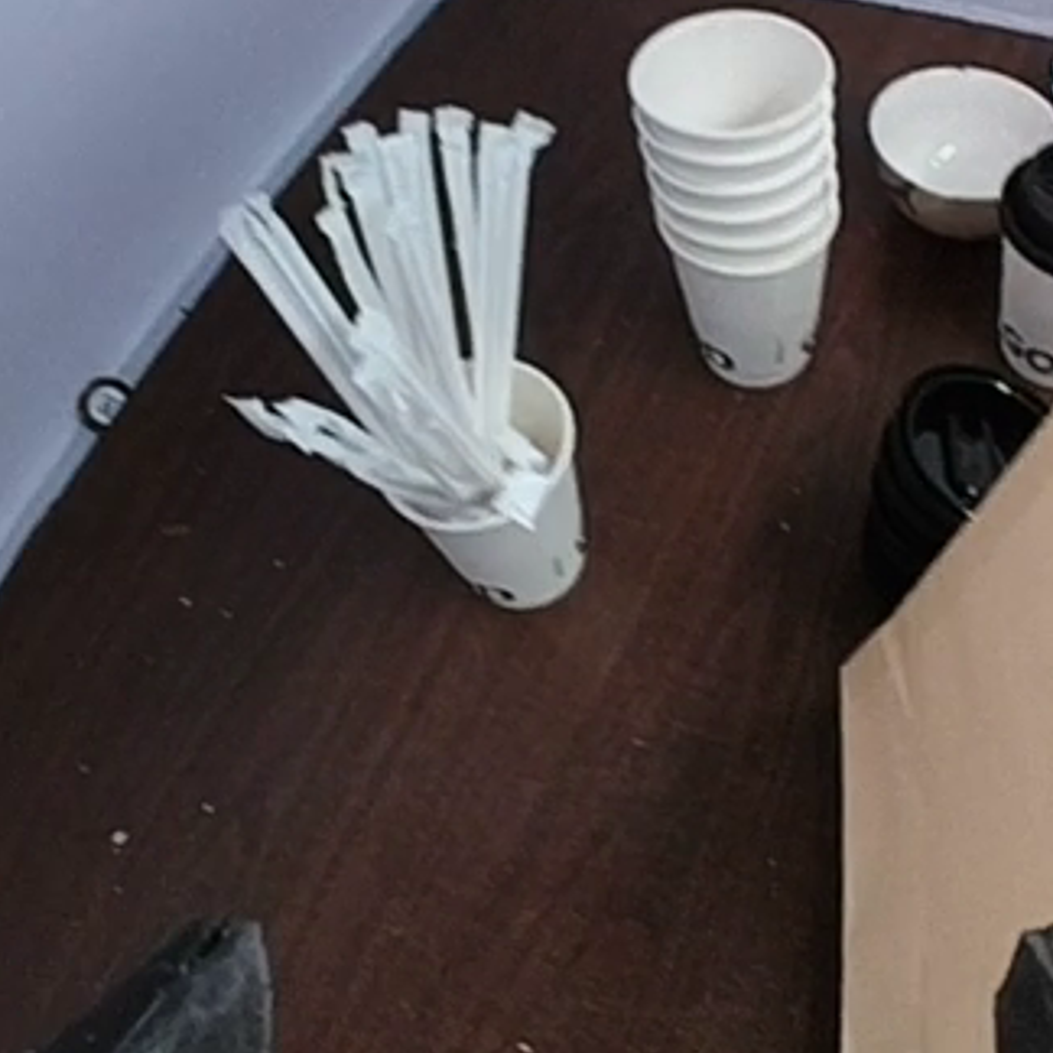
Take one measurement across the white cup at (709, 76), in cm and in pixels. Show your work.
True size ≈ 9.0 cm
Edges: (628, 76), (833, 76)
Apparent size = 833 - 628 = 205 px
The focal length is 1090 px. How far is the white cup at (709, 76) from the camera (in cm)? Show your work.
Distance from the camera = focal length · true size / apparent size = 1090 · 9.0 / 205 = 47.9 cm
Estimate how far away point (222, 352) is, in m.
0.674
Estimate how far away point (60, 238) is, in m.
0.620
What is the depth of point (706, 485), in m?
0.569
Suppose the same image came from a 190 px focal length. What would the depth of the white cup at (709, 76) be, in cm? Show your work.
Distance from the camera = focal length · true size / apparent size = 190 · 9.0 / 205 = 8.3 cm
